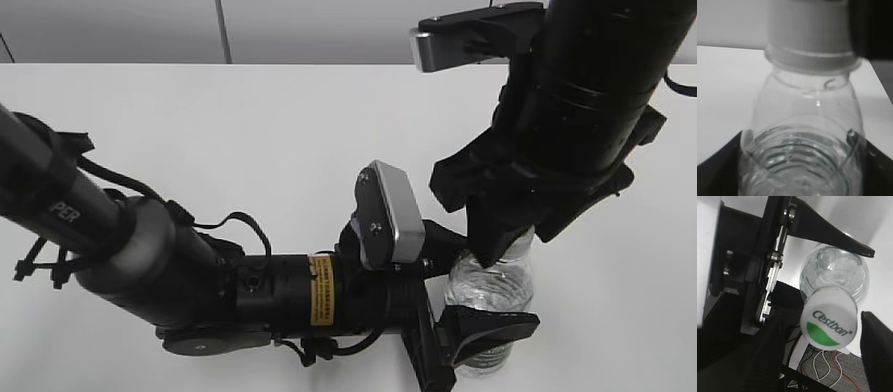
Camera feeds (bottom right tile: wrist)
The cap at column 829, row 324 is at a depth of 10 centimetres.
